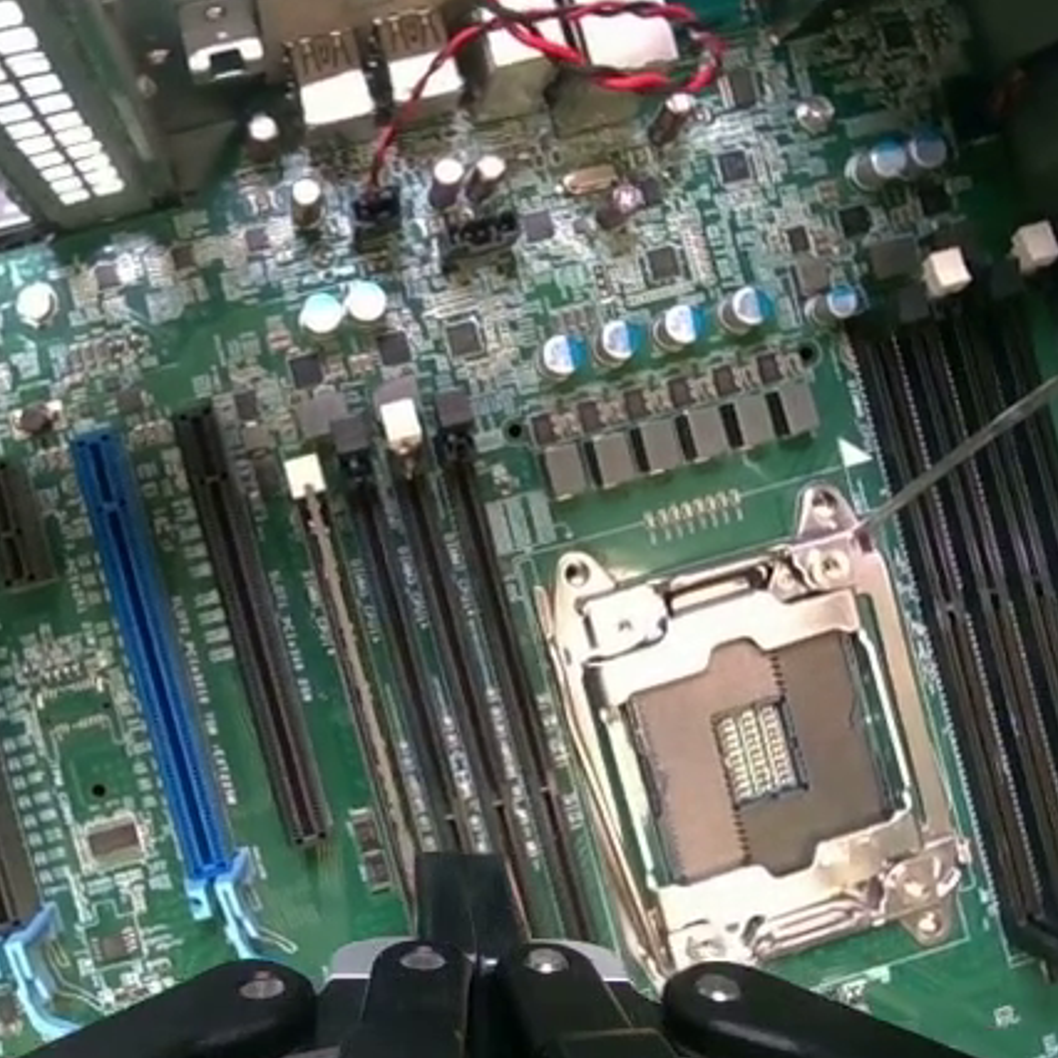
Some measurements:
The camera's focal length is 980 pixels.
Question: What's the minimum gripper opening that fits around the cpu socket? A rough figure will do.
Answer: 78 mm

